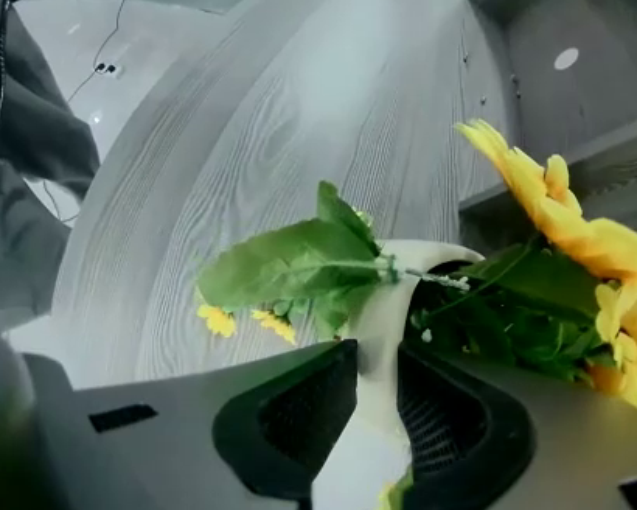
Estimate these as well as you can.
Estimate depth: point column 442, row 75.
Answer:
20 cm.
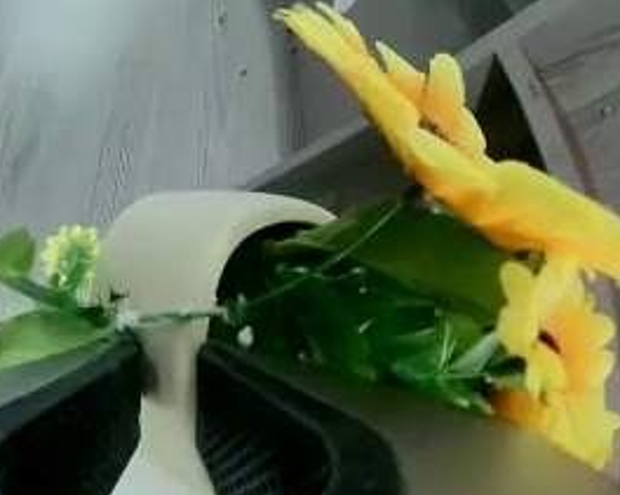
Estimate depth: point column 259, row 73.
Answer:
39 cm.
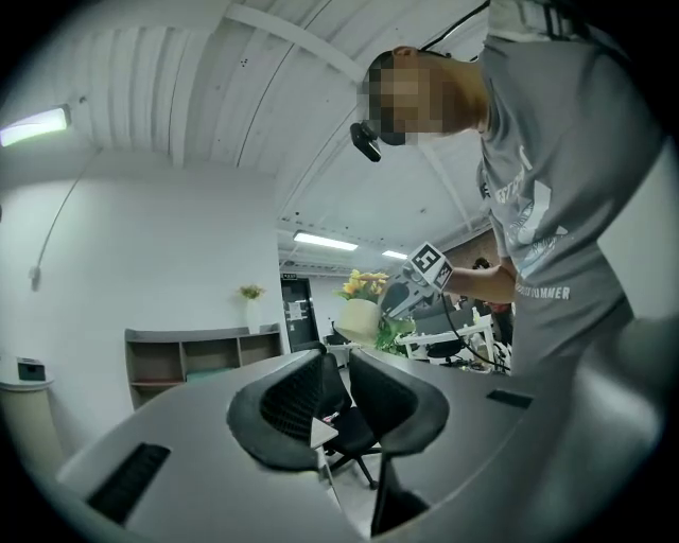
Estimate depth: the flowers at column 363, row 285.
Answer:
42 cm.
